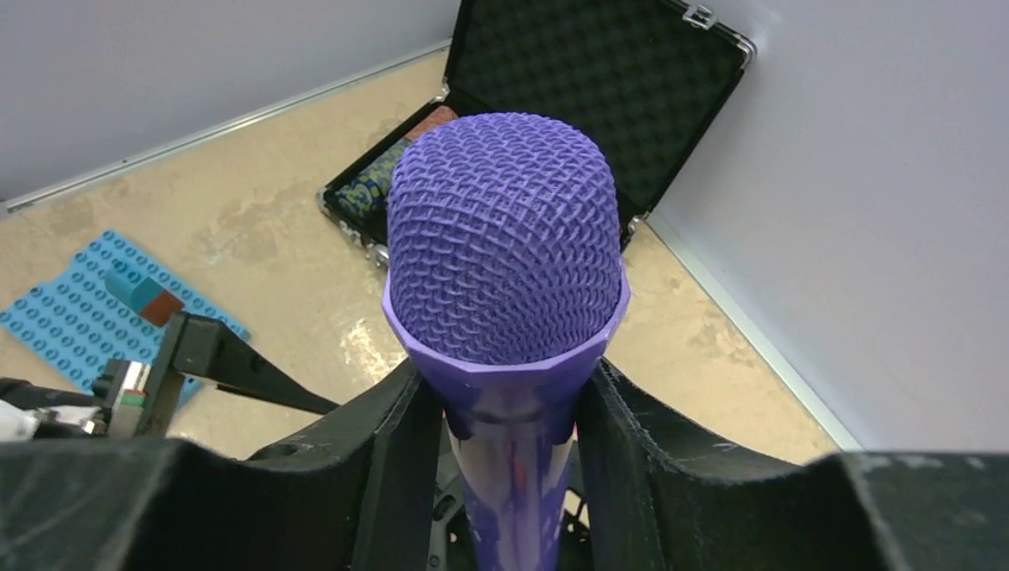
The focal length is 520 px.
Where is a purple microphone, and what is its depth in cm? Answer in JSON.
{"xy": [506, 297], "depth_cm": 8.2}
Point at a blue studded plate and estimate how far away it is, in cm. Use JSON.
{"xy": [68, 320], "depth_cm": 49.1}
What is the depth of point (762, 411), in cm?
54.7
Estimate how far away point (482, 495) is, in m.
0.135
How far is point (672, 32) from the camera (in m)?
0.470
